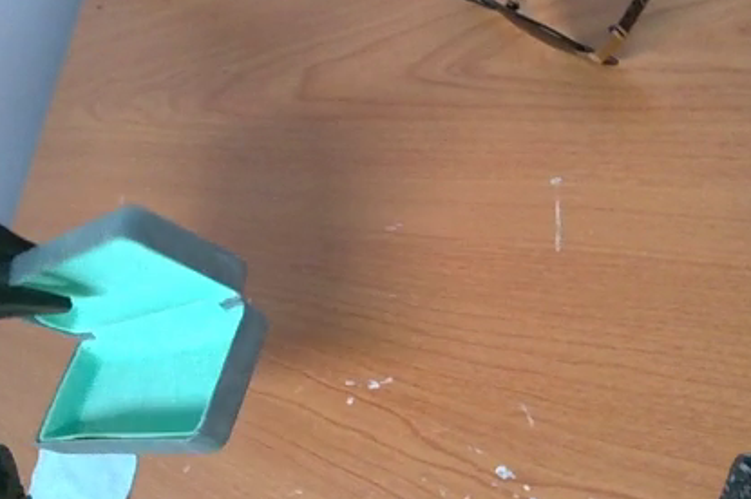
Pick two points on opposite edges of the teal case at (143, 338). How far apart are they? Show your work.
Physical size ≈ 10.4 cm
Edge pixels: (121, 208), (163, 450)
Size in pixels = √((163 - 121)² + (450 - 208)²) = 246 px
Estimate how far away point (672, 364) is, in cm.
25.4
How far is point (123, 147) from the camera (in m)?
0.60
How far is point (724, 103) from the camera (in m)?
0.27
